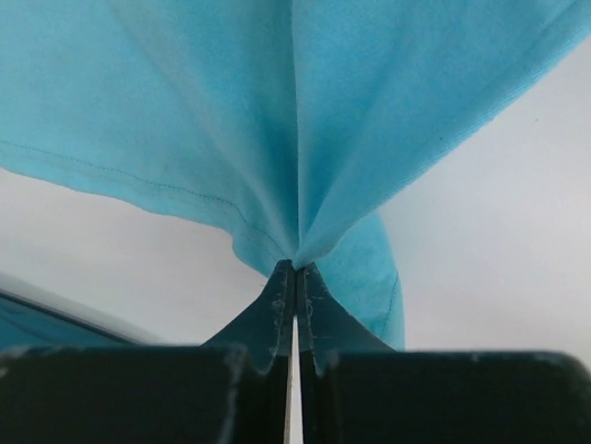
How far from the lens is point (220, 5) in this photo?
5.33 inches

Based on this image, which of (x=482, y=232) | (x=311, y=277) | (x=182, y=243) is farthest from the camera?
(x=182, y=243)

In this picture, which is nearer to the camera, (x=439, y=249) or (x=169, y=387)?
(x=169, y=387)

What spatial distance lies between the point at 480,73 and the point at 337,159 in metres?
0.054

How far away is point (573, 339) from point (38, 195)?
27.1cm

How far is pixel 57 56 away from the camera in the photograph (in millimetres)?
173

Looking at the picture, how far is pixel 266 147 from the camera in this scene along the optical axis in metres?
0.162

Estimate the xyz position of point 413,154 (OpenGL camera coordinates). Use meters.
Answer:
(0.041, 0.023, -0.152)

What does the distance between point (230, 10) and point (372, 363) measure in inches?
5.13

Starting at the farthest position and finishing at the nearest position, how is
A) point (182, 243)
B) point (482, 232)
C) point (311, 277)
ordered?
point (182, 243), point (482, 232), point (311, 277)

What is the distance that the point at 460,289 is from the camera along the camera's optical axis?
0.188 metres

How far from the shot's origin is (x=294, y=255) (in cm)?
19.0

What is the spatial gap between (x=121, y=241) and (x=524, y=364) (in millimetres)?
235

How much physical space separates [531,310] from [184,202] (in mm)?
159

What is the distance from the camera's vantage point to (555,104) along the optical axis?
128 millimetres

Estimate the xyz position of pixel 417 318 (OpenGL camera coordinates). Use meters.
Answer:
(0.058, -0.046, -0.210)

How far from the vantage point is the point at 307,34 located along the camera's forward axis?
0.428 ft

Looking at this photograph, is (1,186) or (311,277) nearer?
(311,277)

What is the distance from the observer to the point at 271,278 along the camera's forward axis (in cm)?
12.6

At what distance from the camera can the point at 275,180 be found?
17.0 cm

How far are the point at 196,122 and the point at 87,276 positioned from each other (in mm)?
157

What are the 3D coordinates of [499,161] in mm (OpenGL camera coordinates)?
(68, 20, -145)

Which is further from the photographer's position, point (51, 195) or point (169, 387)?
point (51, 195)
